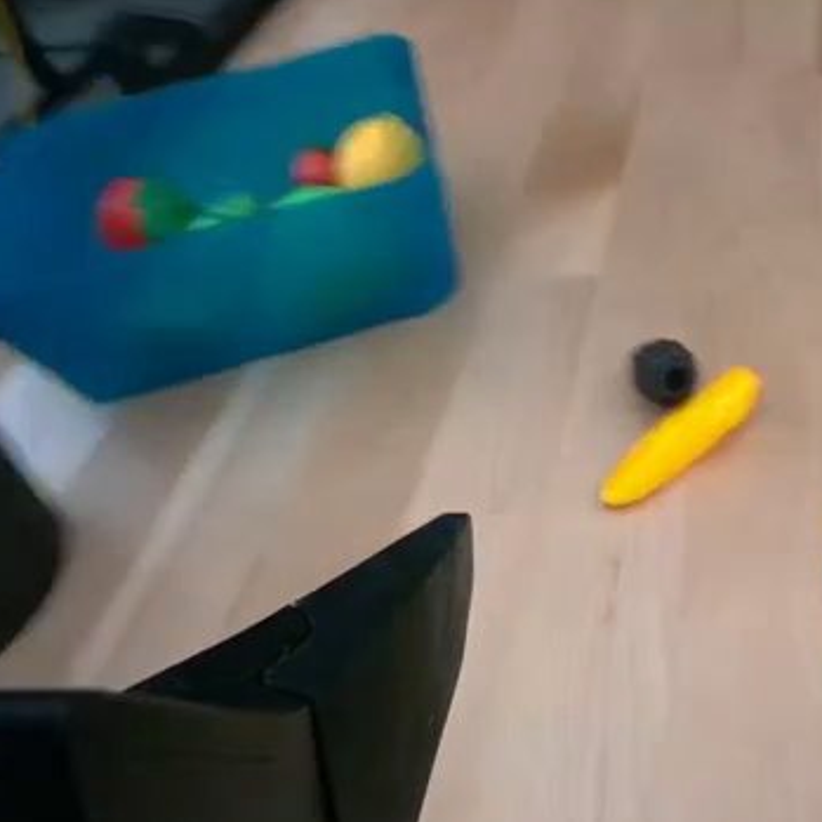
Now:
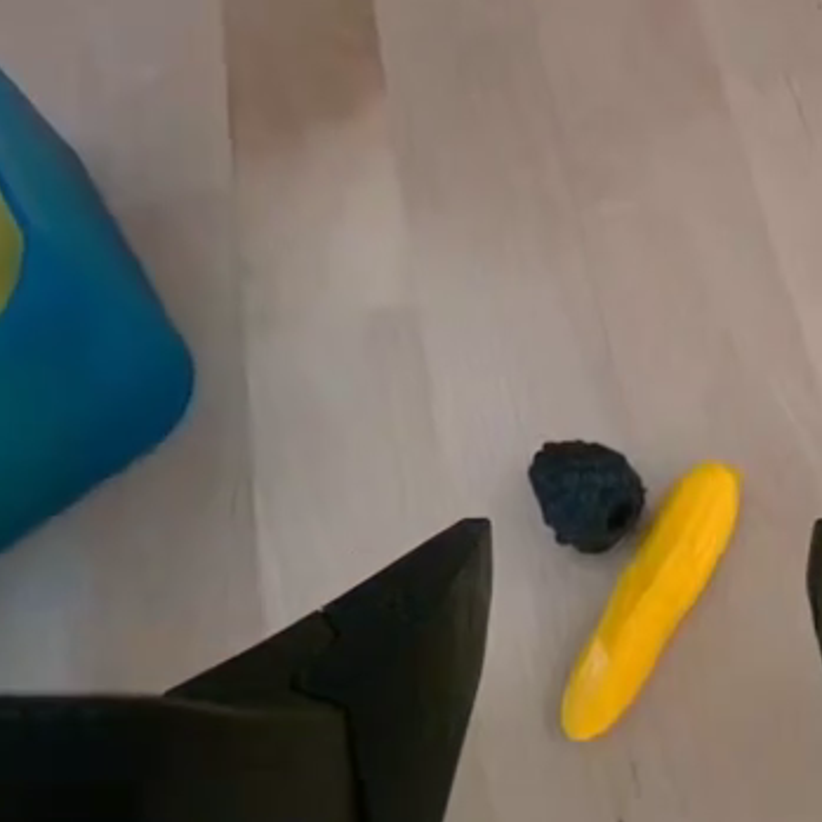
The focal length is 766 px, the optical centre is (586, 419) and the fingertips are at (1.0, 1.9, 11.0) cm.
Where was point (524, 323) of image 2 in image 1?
[658, 290]
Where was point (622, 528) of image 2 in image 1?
[679, 392]
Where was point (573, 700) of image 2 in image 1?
[614, 480]
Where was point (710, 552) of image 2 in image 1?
[732, 415]
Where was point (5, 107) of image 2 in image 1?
[431, 138]
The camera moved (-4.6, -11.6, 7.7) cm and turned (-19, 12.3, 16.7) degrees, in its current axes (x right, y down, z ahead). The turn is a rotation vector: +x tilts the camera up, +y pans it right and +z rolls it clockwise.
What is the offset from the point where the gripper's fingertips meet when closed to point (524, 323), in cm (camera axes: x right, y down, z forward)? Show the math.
Match in image 1: (658, 290)
Lens distortion: small
With the camera's turn undone = (658, 290) rotated by (19, -12.3, -16.7) degrees = (406, 10)
Shift in y = 10 − 323 = -313 px
Pixels from centre = 10 − 419 = -409 px
Depth = (focal length × move down − pixels from centre × move ahead) / shift = (766 × (-11.6) − (-409) × 7.7) / (-313) = (-8885.6 − (-3149.3)) / (-313) = -5736.3 / (-313) = 18.3 cm
Right of the camera = (x − centre x) × depth / focal length = (524 − 586) × 18.3 / 766 = -1.5 cm
Down from the camera = (y − centre y) × depth / focal length = (323 − 419) × 18.3 / 766 = -2.3 cm
From the fingertips = (right, down, depth) − fingertips = (-1.5, -2.3, 18.3) − (1.0, 1.9, 11.0) = (-2.5, -4.2, 7.3) cm
If I closed now, would that point be between the fingertips? no
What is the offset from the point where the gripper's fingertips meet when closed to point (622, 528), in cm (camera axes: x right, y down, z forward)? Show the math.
Match in image 1: (679, 392)
Lens distortion: small
With the camera's turn undone = (679, 392) rotated by (19, -12.3, -16.7) degrees = (464, 124)
Shift in y = 124 − 528 = -404 px
Pixels from centre = 124 − 419 = -295 px
Depth = (focal length × move down − pixels from centre × move ahead) / shift = (766 × (-11.6) − (-295) × 7.7) / (-404) = (-8885.6 − (-2271.5)) / (-404) = -6614.1 / (-404) = 16.4 cm
Right of the camera = (x − centre x) × depth / focal length = (622 − 586) × 16.4 / 766 = 0.8 cm
Down from the camera = (y − centre y) × depth / focal length = (528 − 419) × 16.4 / 766 = 2.3 cm
From the fingertips = (right, down, depth) − fingertips = (0.8, 2.3, 16.4) − (1.0, 1.9, 11.0) = (-0.2, 0.4, 5.4) cm
If I closed now, would that point be between the fingertips? no
